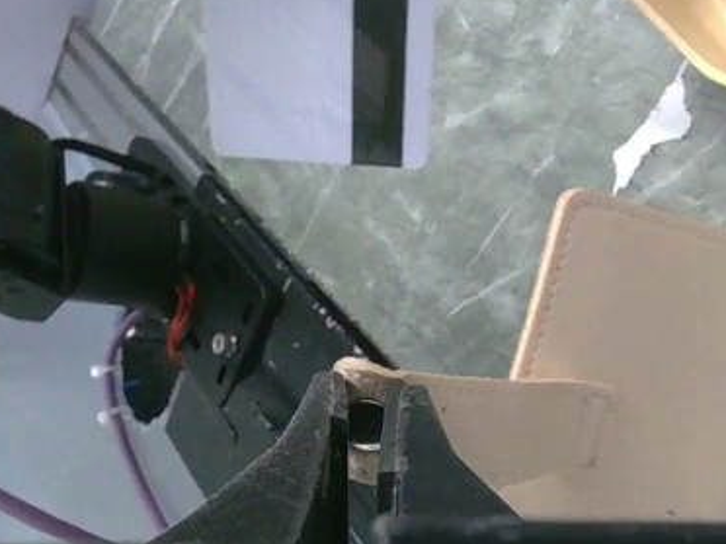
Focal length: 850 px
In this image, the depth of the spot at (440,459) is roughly 101 mm.
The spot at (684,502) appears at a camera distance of 206 mm.
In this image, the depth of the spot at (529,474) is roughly 176 mm.
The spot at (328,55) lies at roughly 199 mm from the camera.
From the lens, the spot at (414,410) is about 122 mm away.
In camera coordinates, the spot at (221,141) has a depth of 213 mm.
